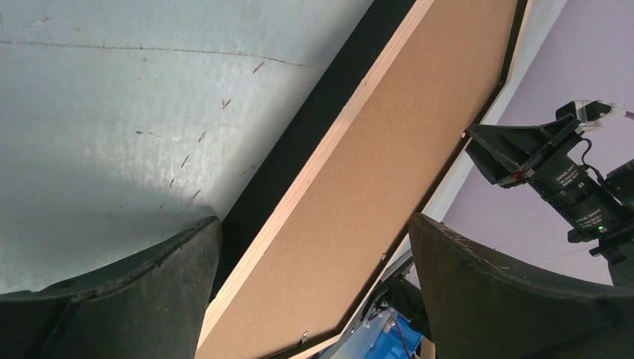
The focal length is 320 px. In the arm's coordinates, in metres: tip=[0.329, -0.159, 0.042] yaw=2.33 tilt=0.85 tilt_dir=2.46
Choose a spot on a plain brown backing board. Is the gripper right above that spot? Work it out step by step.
Plain brown backing board: pixel (318, 261)
Where the gripper would land: (295, 205)
Error right in the image ≈ 0.030 m
Error up in the image ≈ -0.103 m
Image right, in the arm's axes = (cos(yaw), sin(yaw)) = (cos(2.33), sin(2.33)) = (-0.688, 0.725)
Image up, in the arm's axes = (-sin(yaw), cos(yaw)) = (-0.725, -0.688)
Move = error right × image right + error up × image up = 0.030 × (-0.688, 0.725) + (-0.103) × (-0.725, -0.688) = (0.054, 0.093) m
Goal = tip + move = (0.329, -0.159) + (0.054, 0.093) = (0.383, -0.066) m
Length of the move = √(0.054² + 0.093²) = 0.108 m
Lined up (within 0.02 m)? 0.108 ≥ 0.02, so no
